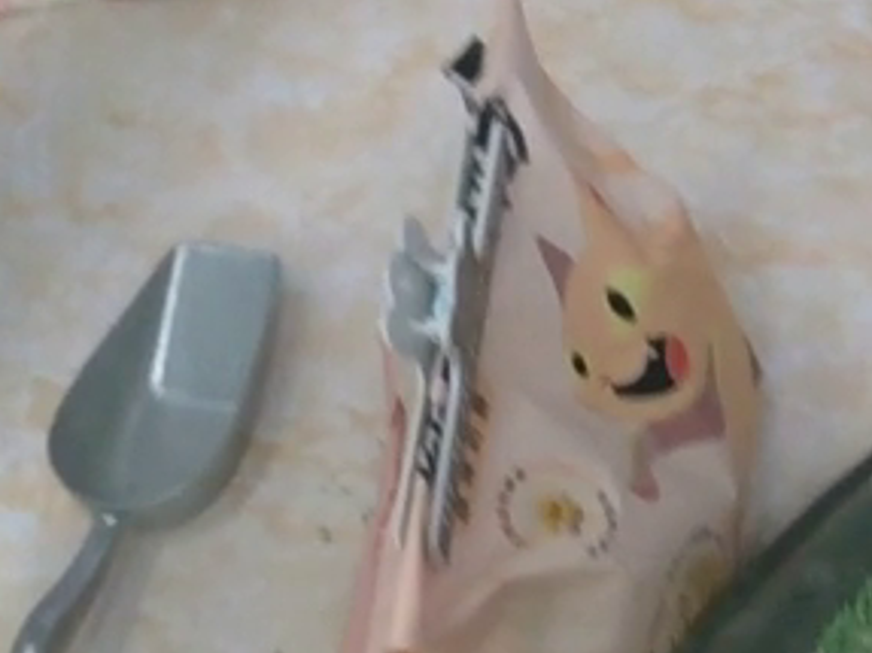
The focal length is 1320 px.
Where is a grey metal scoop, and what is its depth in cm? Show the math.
Pixel: (150, 429)
Edge pixels: (53, 430), (181, 518)
Size in pixels = √((181 − 53)² + (518 − 430)²) = 155 px
Physical size ≈ 7.1 cm
Distance from the camera = focal length × physical size / size in pixels = 1320 × 7.1 / 155 = 60.5 cm
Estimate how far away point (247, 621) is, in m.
0.543
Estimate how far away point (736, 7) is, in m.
0.641
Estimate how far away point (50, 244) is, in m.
0.650
